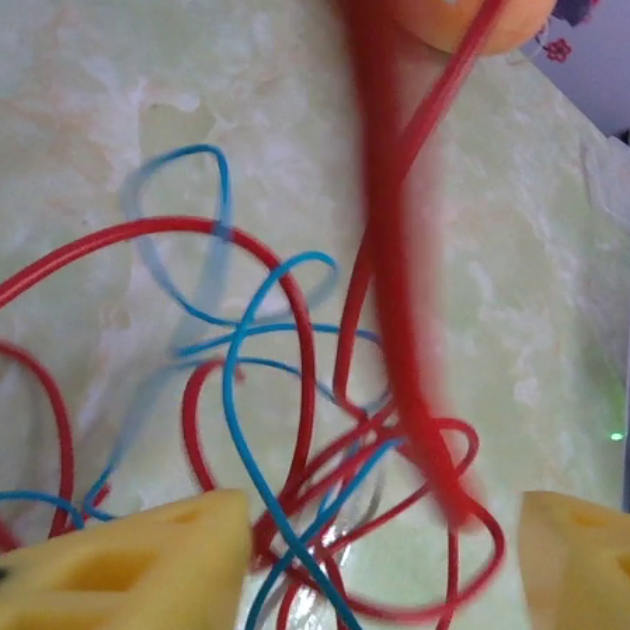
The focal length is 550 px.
The orange plush toy: still ahead of the fingertips after they advance 65 cm in the direction they face? Yes or no?
No
In the left-right direction, how far is the orange plush toy from the fingers?
Right by 2.7 cm
